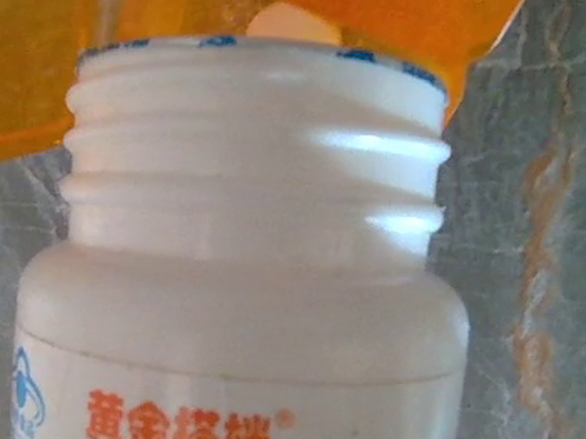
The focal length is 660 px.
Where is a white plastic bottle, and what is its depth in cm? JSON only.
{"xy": [241, 344], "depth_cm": 5.1}
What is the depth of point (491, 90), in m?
0.09
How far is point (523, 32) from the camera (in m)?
0.08
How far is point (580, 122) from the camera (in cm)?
8.4
